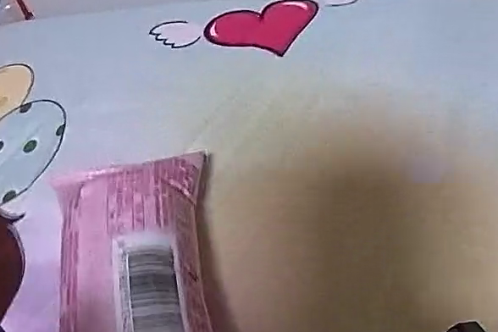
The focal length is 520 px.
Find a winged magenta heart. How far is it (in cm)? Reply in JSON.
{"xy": [268, 30], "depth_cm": 25.2}
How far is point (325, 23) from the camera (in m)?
0.246
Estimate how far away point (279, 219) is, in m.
0.191
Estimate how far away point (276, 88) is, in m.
0.228
